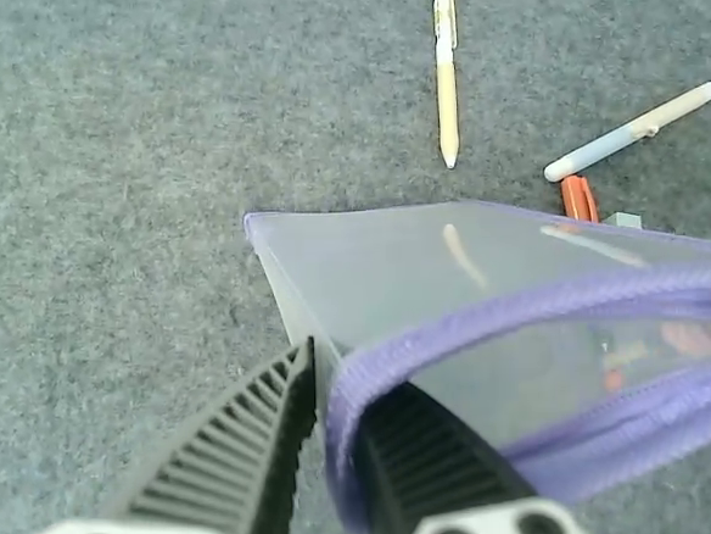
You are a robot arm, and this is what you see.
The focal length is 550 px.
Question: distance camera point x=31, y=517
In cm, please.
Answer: 24.7 centimeters.

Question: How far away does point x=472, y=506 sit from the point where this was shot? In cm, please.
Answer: 7.9 centimeters.

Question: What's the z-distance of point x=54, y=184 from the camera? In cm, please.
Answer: 29.4 centimeters.

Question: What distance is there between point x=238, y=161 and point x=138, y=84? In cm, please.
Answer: 7.4 centimeters.

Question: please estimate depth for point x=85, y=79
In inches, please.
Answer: 12.4 inches.

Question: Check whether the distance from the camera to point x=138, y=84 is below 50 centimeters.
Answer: Yes.

